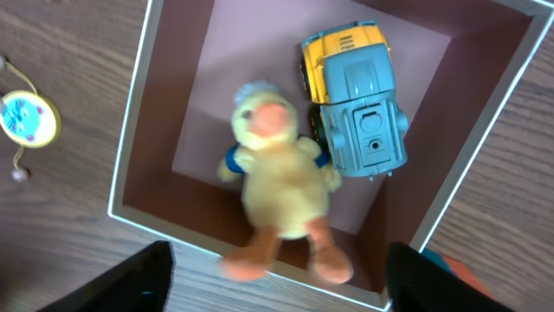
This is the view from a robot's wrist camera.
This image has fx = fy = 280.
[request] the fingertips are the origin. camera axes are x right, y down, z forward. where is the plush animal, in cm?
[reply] (1.3, -1.9, 9.9)
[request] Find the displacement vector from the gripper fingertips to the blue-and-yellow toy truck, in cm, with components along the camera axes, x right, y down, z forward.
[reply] (5.2, -5.5, 7.8)
